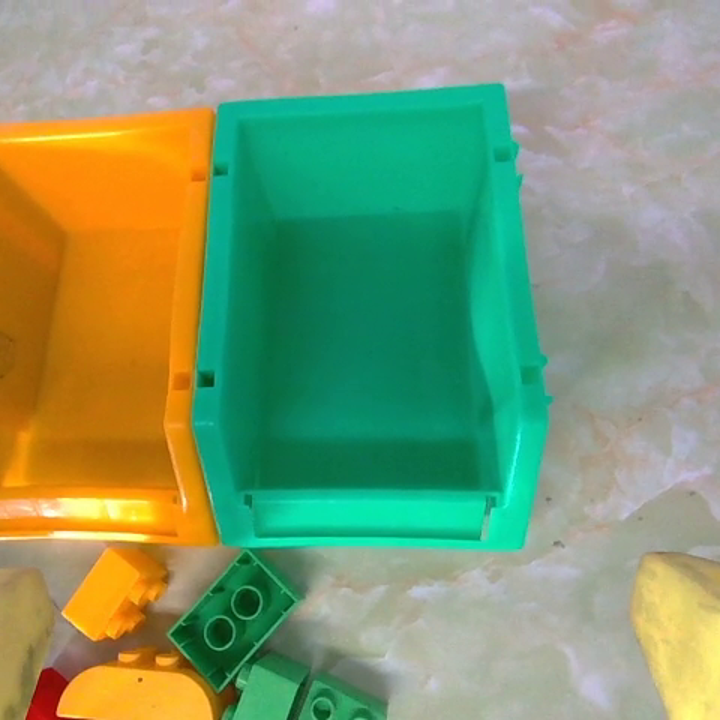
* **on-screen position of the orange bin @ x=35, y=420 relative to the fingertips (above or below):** above
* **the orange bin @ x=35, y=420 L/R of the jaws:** left
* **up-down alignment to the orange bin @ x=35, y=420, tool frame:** 7.9 cm down
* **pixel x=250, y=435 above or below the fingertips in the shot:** above
